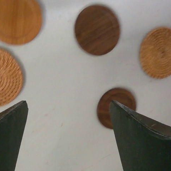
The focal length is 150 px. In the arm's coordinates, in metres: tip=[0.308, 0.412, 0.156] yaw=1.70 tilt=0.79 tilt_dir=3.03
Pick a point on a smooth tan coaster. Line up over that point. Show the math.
Smooth tan coaster: pixel (12, 19)
Where the gripper would land: (50, 86)
Offset right in the image: about -0.061 m
Offset up in the image: about 0.111 m
Image right, in the arm's axes = (cos(yaw), sin(yaw)) = (cos(1.70), sin(1.70)) = (-0.129, 0.992)
Image up, in the arm's axes = (-sin(yaw), cos(yaw)) = (-0.992, -0.129)
Move = offset right * image right + offset up * image up = -0.061 * (-0.129, 0.992) + 0.111 * (-0.992, -0.129) = (-0.102, -0.075) m
New position = tip + move = (0.308, 0.412) + (-0.102, -0.075) = (0.206, 0.337) m
Length of the move = sqrt((-0.102)^2 + (-0.075)^2) = 0.127 m
Lined up to begin with (within 0.02 m)? 0.127 >= 0.02, so no
